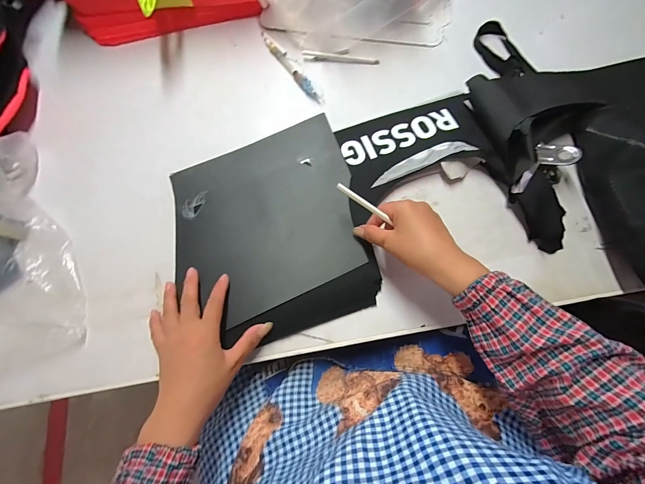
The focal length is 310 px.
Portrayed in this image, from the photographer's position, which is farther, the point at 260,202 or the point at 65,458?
the point at 65,458

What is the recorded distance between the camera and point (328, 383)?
1.338 ft

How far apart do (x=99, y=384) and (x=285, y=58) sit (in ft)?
1.85

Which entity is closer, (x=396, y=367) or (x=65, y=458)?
(x=396, y=367)

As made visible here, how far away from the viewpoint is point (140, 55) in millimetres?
569

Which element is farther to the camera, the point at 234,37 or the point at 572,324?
the point at 234,37

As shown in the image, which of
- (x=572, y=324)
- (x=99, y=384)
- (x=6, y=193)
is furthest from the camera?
(x=6, y=193)

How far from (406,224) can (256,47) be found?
45.0 cm

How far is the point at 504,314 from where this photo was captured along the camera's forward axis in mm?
290

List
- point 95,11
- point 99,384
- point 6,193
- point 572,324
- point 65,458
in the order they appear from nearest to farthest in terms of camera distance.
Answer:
point 572,324
point 99,384
point 6,193
point 95,11
point 65,458

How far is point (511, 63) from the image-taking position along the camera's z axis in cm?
51.0

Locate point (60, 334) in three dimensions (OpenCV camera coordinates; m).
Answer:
(-0.327, 0.115, 0.387)

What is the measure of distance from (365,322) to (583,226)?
13.29 inches

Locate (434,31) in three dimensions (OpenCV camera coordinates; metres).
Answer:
(0.205, -0.384, 0.566)

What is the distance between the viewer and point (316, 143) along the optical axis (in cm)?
46.1

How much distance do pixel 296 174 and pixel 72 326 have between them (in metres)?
0.35

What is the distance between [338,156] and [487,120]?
0.22m

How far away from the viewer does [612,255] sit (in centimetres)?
41.7

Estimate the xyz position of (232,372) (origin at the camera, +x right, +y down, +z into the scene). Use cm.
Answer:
(-10.0, 14.6, 34.5)

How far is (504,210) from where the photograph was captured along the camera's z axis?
17.50 inches

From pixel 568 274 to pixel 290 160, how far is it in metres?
0.41

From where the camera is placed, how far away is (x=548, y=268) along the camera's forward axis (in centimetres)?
41.6

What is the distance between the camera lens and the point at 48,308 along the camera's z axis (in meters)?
0.40
